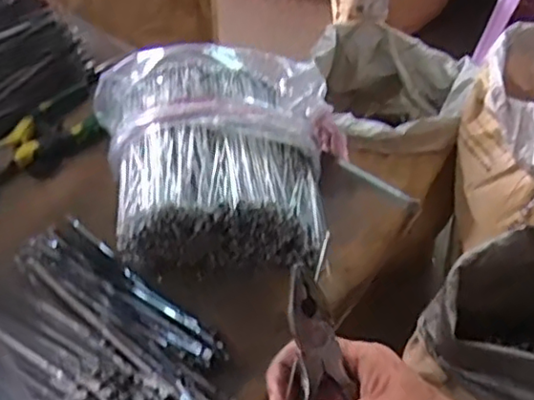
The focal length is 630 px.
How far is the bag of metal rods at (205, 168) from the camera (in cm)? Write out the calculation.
Opposite edges: (107, 155), (345, 155)
True span ≈ 21.3 cm
Span in the image = 345 - 107 = 238 px
Distance from the camera = focal length · true span / span in the image = 630 · 21.3 / 238 = 56.4 cm
